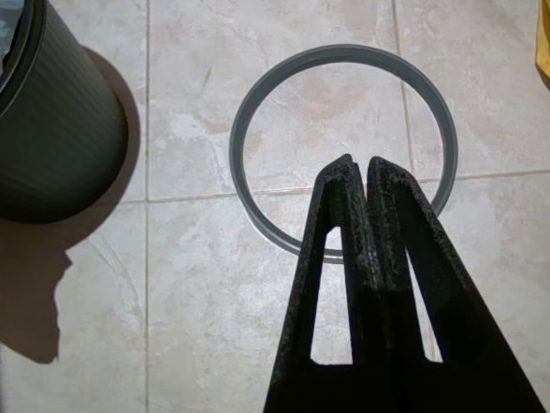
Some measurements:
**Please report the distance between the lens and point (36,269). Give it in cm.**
About 69.8 centimetres.

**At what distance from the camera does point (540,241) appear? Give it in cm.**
About 63.5 centimetres.

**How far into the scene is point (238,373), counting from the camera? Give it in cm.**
About 64.4 centimetres.

